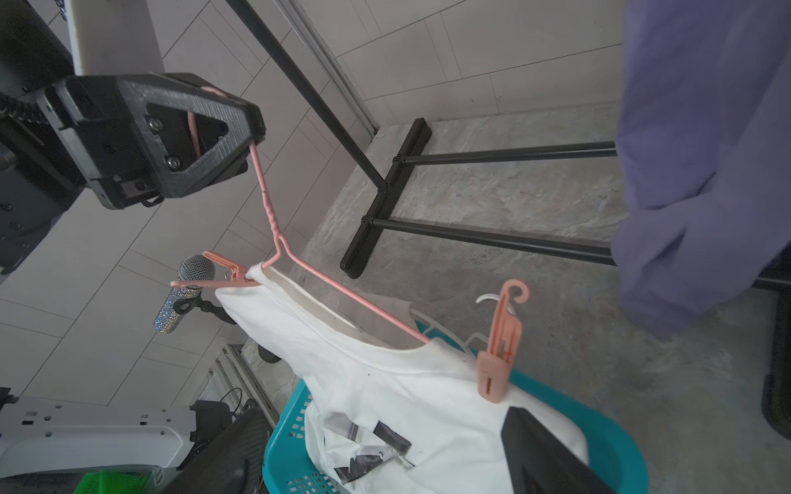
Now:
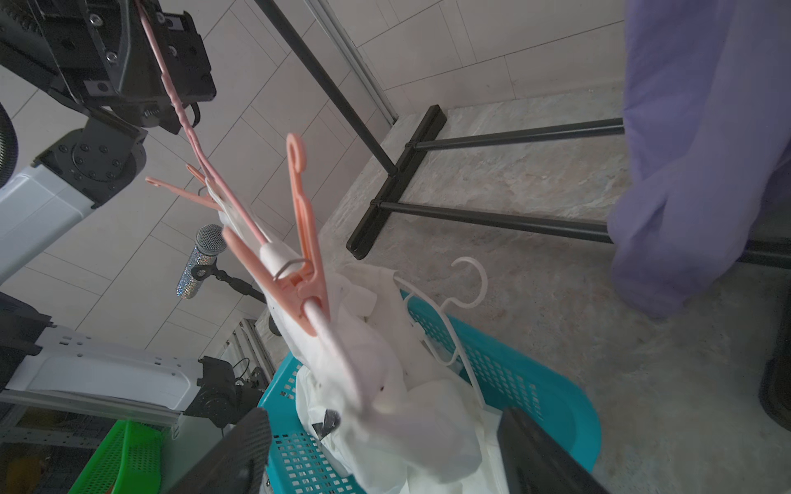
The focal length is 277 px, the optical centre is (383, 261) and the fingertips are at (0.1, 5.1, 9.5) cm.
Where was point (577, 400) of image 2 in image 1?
[619, 438]
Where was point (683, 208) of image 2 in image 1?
[702, 248]
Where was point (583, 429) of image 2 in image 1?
[629, 469]
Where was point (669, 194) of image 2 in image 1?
[685, 233]
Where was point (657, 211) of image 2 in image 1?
[671, 246]
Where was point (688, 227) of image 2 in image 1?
[704, 263]
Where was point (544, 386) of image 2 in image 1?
[581, 423]
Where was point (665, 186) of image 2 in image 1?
[680, 224]
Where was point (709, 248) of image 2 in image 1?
[724, 284]
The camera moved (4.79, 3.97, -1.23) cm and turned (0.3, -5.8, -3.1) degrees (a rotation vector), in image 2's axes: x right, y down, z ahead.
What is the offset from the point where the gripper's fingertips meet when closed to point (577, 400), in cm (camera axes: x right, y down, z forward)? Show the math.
Match in image 1: (619, 438)
Lens distortion: small
Corrected for the turn = (619, 438) rotated by (-0.3, 5.8, 3.1) degrees = (662, 472)
Disparity in x = 662 − 577 = 85 px
Pixels from centre = 662 − 383 = 279 px
Depth = (focal length × move right − pixels from centre × move ahead) / disparity = (277 × 4.79 − 279 × (-1.23)) / 85 = (1326.83 − (-343.17)) / 85 = 1670 / 85 = 19.6 cm
Right of the camera ≈ 13.8 cm
Down from the camera ≈ 9.2 cm
From the fingertips = (right, down, depth) − fingertips = (13.8, 9.2, 19.6) − (0.1, 5.1, 9.5) = (13.7, 4.1, 10.1) cm
Would the fingertips close on that exact spot? no
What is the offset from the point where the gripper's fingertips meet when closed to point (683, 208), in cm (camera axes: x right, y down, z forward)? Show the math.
Match in image 1: (702, 248)
Lens distortion: small
Corrected for the turn = (702, 248) rotated by (-0.3, 5.8, 3.1) degrees = (776, 268)
Disparity in x = 776 − 683 = 93 px
Pixels from centre = 776 − 383 = 393 px
Depth = (focal length × move right − pixels from centre × move ahead) / disparity = (277 × 4.79 − 393 × (-1.23)) / 93 = (1326.83 − (-483.39)) / 93 = 1810.22 / 93 = 19.5 cm
Right of the camera ≈ 21.2 cm
Down from the camera ≈ -3.5 cm
From the fingertips = (right, down, depth) − fingertips = (21.2, -3.5, 19.5) − (0.1, 5.1, 9.5) = (21.1, -8.6, 10.0) cm
Would the fingertips close on that exact spot? no
